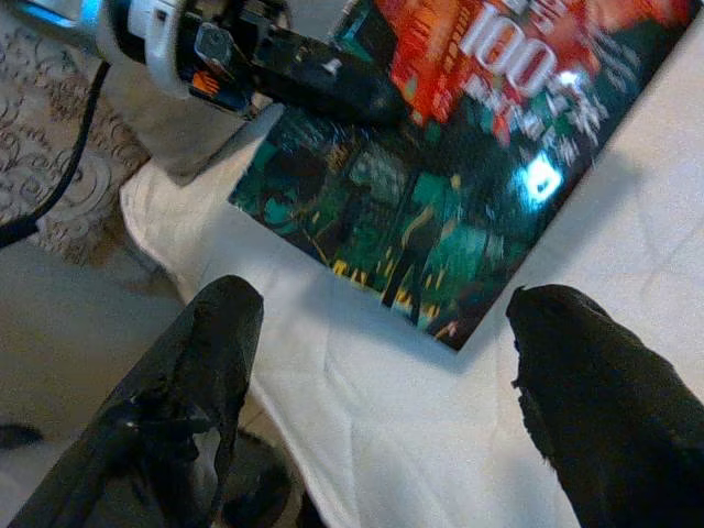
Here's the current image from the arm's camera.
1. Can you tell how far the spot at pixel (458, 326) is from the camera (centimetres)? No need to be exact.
22 cm
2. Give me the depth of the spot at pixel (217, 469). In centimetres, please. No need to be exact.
7 cm
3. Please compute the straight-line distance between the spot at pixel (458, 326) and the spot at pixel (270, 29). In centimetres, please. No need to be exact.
17 cm
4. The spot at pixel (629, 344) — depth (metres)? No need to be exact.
0.07 m
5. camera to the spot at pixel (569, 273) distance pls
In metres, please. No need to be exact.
0.26 m
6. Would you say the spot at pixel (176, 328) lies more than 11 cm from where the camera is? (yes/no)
no
